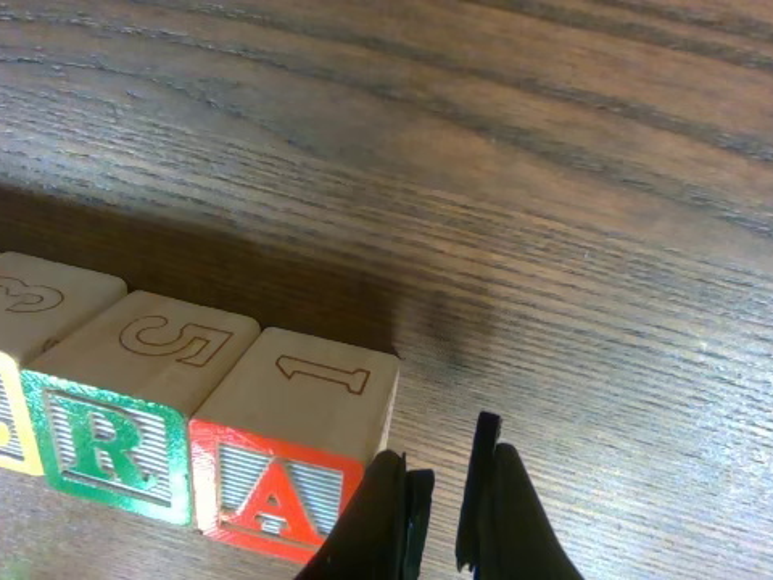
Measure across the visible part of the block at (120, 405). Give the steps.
True span ≈ 4.0 cm
Edges: (87, 496), (161, 297)
Apparent span = sqrt((161 - 87)^2 + (496 - 297)^2) = 212 px
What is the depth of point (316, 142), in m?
0.091
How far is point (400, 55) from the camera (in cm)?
8.3
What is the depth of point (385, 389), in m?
0.099
